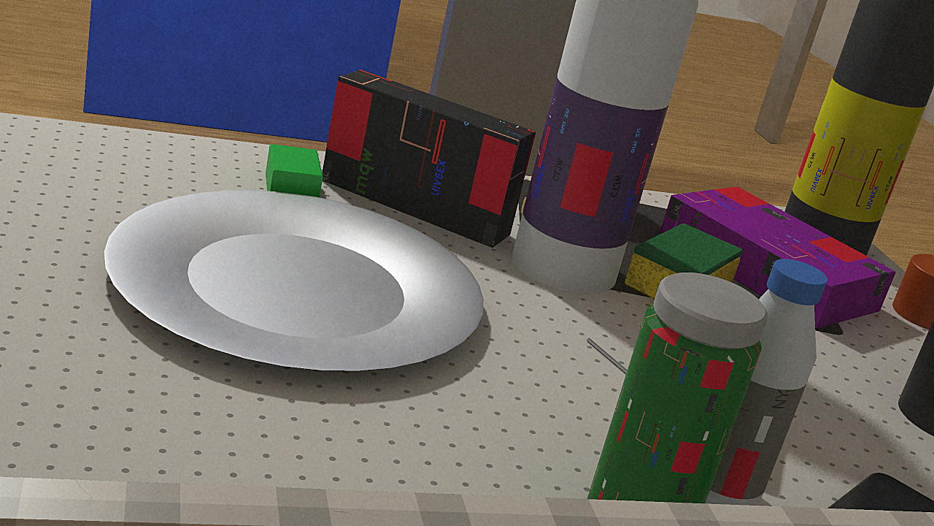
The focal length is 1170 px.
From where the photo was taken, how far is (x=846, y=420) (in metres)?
0.826

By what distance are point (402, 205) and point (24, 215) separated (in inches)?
11.94

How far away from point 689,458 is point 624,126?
1.068 ft

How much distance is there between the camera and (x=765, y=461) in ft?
2.205

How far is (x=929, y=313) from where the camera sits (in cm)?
99.9

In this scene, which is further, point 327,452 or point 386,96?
point 386,96

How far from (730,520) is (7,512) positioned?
24.9 cm

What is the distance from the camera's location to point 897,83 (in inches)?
40.90

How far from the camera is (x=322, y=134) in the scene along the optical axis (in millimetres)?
3088

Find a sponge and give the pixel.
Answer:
(680,257)

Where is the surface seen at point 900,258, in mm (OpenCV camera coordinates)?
(1204, -13, 3239)

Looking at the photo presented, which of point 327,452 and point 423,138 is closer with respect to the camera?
point 327,452

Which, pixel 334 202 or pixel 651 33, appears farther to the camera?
pixel 334 202

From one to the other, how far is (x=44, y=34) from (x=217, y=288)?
9.513ft

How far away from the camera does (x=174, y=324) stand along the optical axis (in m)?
0.724

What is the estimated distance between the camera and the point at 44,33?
3419 mm

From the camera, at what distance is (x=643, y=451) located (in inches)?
24.02

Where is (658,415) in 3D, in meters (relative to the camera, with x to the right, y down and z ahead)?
(0.099, 0.078, 0.600)
